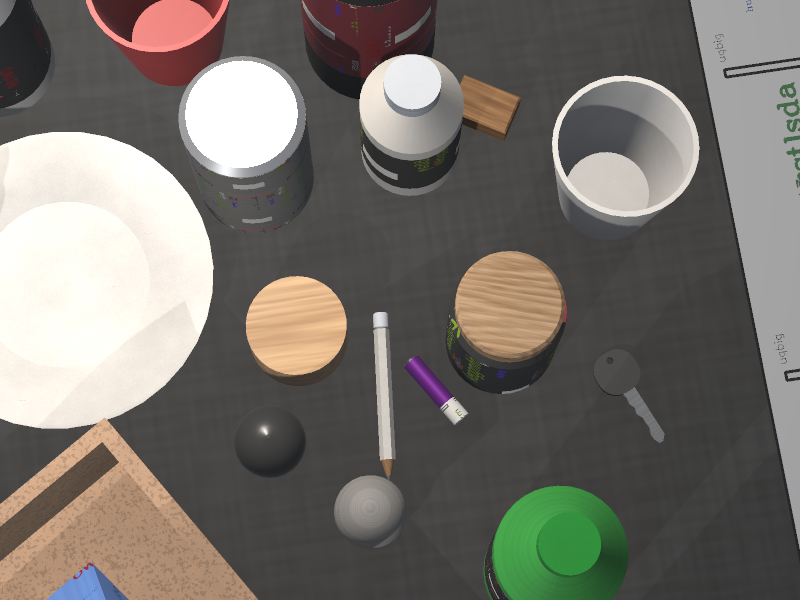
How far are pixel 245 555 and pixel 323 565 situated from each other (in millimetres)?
44

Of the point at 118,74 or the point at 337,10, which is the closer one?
the point at 337,10

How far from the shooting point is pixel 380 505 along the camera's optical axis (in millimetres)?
1055

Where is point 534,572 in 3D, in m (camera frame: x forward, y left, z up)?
(0.959, -0.066, -0.133)

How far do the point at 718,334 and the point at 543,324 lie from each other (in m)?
0.148

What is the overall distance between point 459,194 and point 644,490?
0.653 feet

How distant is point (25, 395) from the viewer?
1.093m

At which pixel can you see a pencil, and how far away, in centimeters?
(384, 391), 110.0 centimeters

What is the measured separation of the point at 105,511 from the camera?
1.090 metres

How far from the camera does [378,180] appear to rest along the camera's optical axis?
1126 mm

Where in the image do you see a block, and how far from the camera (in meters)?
(488, 108), 1.128 meters

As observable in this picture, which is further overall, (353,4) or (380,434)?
(380,434)

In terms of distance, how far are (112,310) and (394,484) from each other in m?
0.190

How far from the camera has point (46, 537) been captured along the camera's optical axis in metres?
1.086

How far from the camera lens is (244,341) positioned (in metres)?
1.114

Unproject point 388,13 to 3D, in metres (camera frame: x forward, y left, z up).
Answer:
(1.014, 0.006, 0.148)

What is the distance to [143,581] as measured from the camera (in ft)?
3.548

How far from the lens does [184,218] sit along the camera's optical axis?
111.2 centimetres

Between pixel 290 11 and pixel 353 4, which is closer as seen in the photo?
pixel 353 4
